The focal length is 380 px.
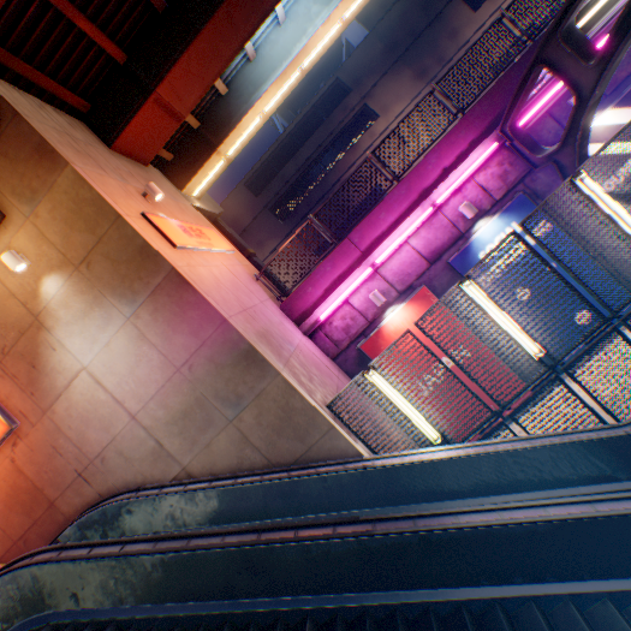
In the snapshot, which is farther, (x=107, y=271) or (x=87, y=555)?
(x=107, y=271)

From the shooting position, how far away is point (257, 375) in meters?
7.71

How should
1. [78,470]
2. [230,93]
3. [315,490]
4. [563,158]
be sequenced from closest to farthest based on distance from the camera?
[315,490] < [78,470] < [563,158] < [230,93]

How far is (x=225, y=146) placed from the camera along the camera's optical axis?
16.1 meters

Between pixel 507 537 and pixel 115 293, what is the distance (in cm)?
779

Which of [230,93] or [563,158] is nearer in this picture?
[563,158]

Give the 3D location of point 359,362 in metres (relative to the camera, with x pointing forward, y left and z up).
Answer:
(11.85, -1.31, -1.40)

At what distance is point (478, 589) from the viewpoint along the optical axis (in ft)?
17.3

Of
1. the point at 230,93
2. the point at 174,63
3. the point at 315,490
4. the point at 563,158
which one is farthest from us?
the point at 230,93

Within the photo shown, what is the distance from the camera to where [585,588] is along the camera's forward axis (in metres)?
5.12

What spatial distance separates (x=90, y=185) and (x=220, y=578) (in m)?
7.42

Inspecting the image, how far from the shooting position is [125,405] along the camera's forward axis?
8.04 meters

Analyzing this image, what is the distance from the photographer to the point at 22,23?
804cm

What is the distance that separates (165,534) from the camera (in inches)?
236

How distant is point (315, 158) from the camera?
31037 millimetres

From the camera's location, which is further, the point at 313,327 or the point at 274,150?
the point at 274,150

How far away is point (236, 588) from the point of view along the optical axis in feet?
18.4

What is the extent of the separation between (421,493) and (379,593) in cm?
217

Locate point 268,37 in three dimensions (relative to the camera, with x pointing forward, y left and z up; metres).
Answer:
(15.08, 1.93, 11.22)

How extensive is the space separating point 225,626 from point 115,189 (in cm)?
850

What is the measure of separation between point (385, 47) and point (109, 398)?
32.5 meters

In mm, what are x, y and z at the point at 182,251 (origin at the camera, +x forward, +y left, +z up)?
(8659, 3106, 1483)

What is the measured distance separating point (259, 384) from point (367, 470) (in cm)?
260
